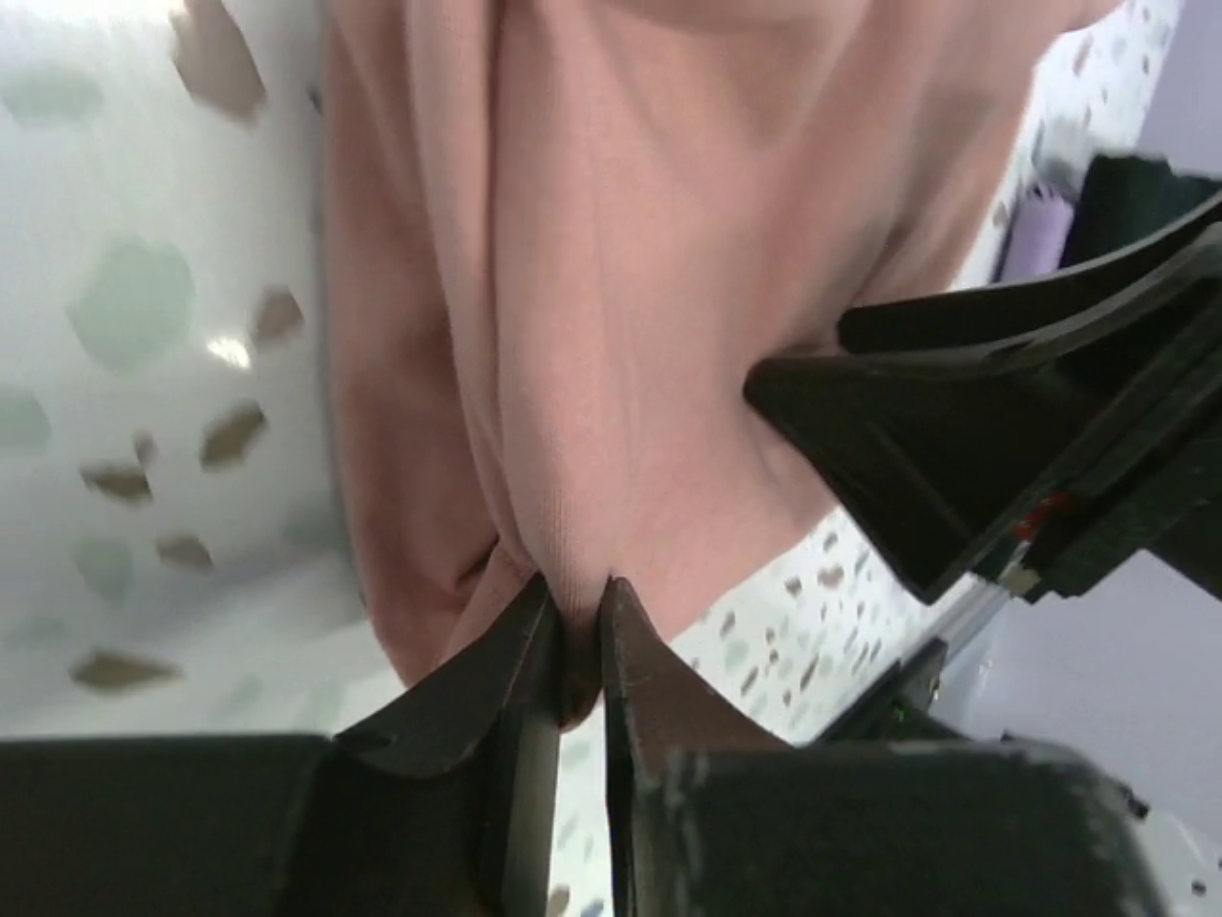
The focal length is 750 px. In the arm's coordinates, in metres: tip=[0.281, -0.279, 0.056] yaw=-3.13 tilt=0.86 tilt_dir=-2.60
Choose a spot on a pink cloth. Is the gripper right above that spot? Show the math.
Pink cloth: pixel (634, 277)
Spot straight below the gripper: (504, 540)
Offset right in the image ≈ 0.047 m
Offset up in the image ≈ 0.049 m
Image right, in the arm's axes = (cos(yaw), sin(yaw)) = (cos(-3.13), sin(-3.13)) = (-1.000, -0.012)
Image up, in the arm's axes = (-sin(yaw), cos(yaw)) = (0.012, -1.000)
Move = offset right * image right + offset up * image up = 0.047 * (-1.000, -0.012) + 0.049 * (0.012, -1.000) = (-0.046, -0.050) m
Goal = tip + move = (0.281, -0.279) + (-0.046, -0.050) = (0.235, -0.329) m
Distance to move = sqrt((-0.046)^2 + (-0.050)^2) = 0.068 m
Lined up (within 0.02 m)? 0.068 >= 0.02, so no
